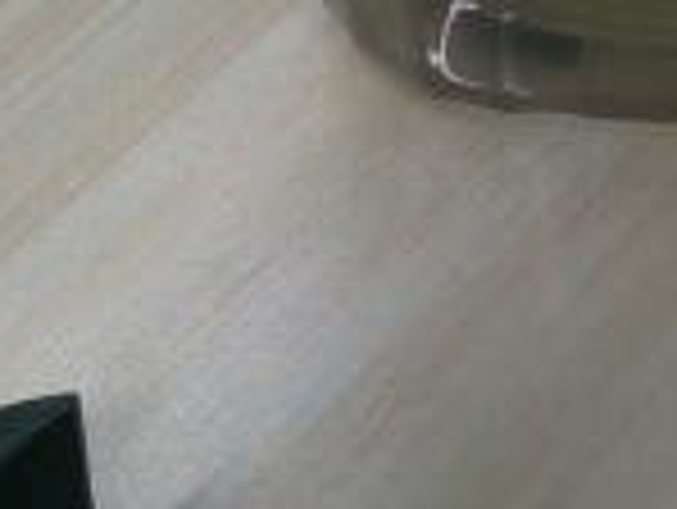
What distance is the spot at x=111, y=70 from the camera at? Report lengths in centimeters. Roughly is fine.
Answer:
14 centimeters
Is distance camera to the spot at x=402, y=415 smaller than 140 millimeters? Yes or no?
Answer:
yes
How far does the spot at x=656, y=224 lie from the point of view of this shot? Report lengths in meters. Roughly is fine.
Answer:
0.12 meters
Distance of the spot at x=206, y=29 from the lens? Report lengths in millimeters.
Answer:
141 millimeters
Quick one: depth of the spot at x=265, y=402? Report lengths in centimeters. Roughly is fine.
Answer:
11 centimeters
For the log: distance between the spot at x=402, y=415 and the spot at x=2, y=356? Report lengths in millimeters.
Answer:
46 millimeters
